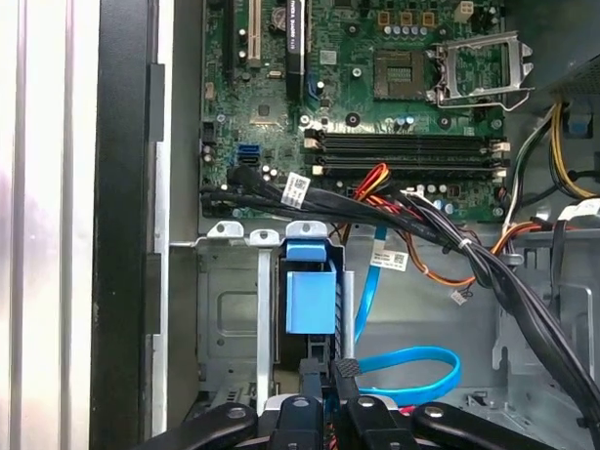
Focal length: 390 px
> Give the depth of the spot at pixel column 119, row 125 relative to the camera. In millimetres, please. Return JSON.
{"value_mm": 149}
> Out of the spot at pixel column 145, row 224 and the spot at pixel column 508, row 252, which one is the farther away? Return JSON.
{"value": "spot at pixel column 508, row 252"}
> How far is the motherboard at pixel column 382, row 98 to the spot at pixel column 407, row 8? In millimetres, please. Return JSON.
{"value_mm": 80}
